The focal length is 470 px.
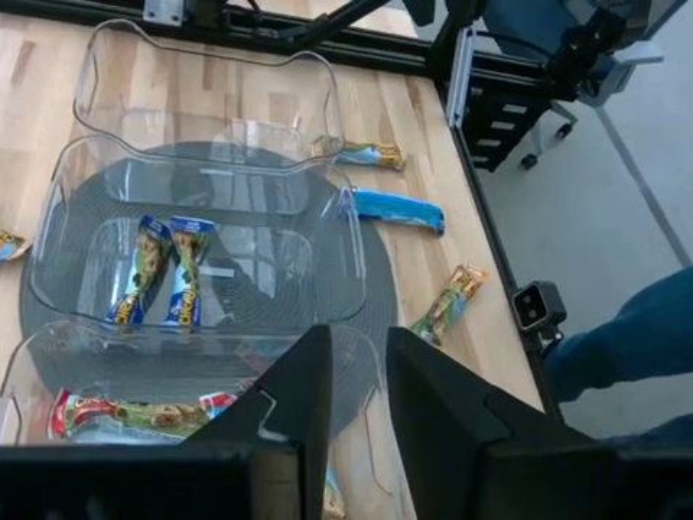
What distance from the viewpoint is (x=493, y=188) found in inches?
75.99

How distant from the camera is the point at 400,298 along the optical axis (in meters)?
0.528

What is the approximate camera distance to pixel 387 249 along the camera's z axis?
55.9 cm

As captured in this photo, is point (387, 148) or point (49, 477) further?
point (387, 148)

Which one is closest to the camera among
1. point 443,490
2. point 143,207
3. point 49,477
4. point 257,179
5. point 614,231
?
point 49,477

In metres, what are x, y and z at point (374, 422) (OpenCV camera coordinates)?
(0.026, 0.155, 0.445)

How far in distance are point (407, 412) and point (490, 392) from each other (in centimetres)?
1.9

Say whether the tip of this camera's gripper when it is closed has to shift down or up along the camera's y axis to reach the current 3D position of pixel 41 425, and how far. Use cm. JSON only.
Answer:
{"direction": "down", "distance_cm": 11.3}

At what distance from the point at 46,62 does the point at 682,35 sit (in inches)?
156.79

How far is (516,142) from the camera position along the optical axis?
0.904 m

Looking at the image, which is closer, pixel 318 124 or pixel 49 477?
pixel 49 477

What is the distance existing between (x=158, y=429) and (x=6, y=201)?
28.3cm

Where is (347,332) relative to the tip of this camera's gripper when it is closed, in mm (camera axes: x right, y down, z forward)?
(-3, 55, 373)

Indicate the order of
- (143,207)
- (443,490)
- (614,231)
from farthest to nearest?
(614,231)
(143,207)
(443,490)

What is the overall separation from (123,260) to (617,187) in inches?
90.02

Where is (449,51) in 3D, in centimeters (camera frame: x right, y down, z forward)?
(15.5, -31.7, 72.1)

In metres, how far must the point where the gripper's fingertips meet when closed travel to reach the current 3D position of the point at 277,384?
0.038

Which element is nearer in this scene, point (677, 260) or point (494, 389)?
point (494, 389)

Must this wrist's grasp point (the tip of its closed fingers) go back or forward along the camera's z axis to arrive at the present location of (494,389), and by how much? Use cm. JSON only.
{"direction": "back", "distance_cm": 3.4}

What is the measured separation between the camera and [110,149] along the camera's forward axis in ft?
1.664

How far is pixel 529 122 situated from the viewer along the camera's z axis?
86.4 cm

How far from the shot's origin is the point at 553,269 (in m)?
1.802

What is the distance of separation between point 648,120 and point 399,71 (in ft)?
7.934

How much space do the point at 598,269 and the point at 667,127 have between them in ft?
4.171

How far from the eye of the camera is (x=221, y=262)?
0.478 metres

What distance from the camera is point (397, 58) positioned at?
745 millimetres

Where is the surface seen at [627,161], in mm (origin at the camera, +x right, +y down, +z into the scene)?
(1344, -475, 2322)
